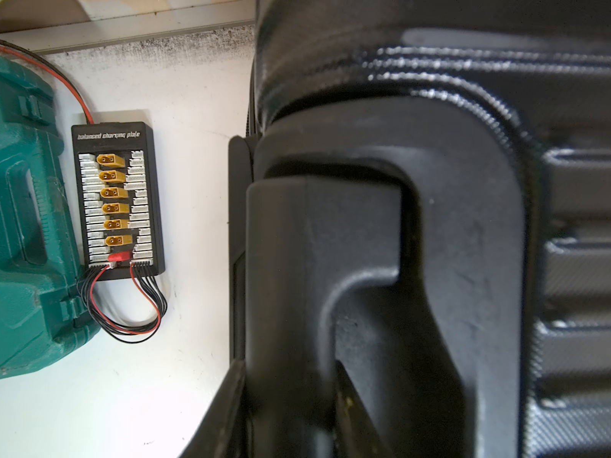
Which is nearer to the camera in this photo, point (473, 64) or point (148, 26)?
point (473, 64)

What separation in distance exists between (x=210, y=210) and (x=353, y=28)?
226 millimetres

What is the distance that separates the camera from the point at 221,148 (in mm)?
256

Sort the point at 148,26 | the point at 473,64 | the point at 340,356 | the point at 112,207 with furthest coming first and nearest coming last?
1. the point at 148,26
2. the point at 112,207
3. the point at 340,356
4. the point at 473,64

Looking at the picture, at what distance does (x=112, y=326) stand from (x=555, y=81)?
12.83 inches

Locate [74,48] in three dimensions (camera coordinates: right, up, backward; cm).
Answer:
(-22.9, 16.7, -23.6)

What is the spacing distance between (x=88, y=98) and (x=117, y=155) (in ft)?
0.226

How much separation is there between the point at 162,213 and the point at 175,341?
12.5cm

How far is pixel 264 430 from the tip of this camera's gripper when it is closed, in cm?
2.6

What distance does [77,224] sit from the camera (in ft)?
0.753

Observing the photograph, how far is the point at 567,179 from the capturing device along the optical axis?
0.241 feet

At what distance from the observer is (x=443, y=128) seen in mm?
67

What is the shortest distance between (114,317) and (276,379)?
0.261 metres

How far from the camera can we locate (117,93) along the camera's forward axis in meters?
0.239

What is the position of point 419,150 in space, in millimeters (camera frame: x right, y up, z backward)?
(28, 18, -66)

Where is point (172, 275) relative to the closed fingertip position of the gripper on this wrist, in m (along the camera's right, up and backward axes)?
(-0.129, 0.005, -0.157)

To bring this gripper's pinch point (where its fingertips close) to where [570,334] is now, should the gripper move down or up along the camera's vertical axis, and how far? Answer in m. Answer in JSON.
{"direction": "up", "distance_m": 0.022}

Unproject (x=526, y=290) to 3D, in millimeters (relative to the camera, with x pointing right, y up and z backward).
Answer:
(61, -16, -75)

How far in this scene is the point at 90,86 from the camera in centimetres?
23.5

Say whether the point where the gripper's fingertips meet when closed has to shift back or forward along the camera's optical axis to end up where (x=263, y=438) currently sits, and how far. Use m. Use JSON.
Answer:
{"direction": "back", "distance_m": 0.026}

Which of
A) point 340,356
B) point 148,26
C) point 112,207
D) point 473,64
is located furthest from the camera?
point 148,26

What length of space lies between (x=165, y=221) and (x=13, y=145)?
123mm

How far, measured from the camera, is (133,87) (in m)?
0.241

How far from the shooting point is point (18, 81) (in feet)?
0.633

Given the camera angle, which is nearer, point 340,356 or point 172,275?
point 340,356

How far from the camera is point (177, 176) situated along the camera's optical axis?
25.0 cm
